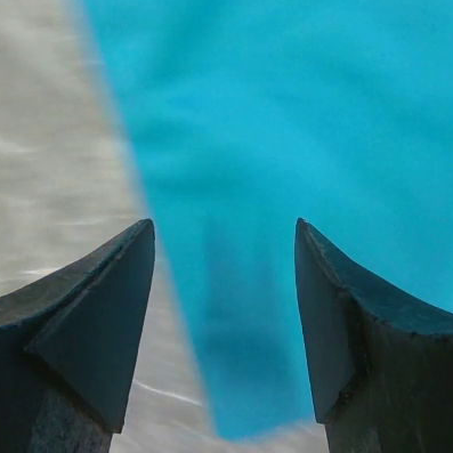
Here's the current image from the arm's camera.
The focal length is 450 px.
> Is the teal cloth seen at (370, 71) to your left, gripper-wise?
No
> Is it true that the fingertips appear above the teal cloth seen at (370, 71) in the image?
No.
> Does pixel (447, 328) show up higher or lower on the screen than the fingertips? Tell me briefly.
Pixel (447, 328) is lower in the 2D image.
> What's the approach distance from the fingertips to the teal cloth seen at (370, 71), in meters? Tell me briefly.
The approach-axis offset between the TCP and the teal cloth seen at (370, 71) is 0.078 meters.
